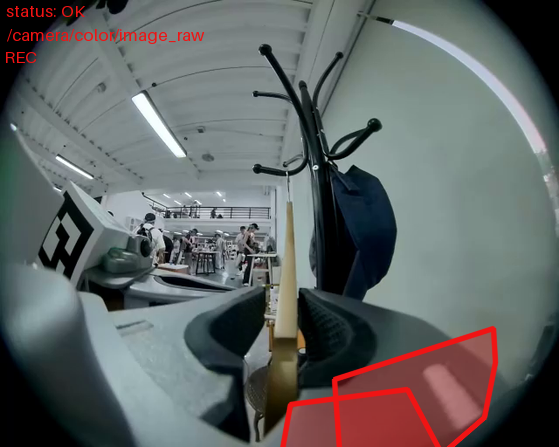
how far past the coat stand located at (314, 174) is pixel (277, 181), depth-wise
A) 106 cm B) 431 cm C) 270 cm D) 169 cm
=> C)
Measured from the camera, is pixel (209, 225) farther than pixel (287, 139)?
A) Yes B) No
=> A)
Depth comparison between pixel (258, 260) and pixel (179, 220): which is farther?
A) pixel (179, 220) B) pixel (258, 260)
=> A)
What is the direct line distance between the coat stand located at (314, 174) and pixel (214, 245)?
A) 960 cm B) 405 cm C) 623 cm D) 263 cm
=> B)
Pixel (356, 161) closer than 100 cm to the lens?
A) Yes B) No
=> A)
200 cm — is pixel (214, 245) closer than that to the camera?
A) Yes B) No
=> B)
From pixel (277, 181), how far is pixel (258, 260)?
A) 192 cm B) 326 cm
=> A)
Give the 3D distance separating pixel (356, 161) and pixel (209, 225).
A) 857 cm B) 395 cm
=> B)
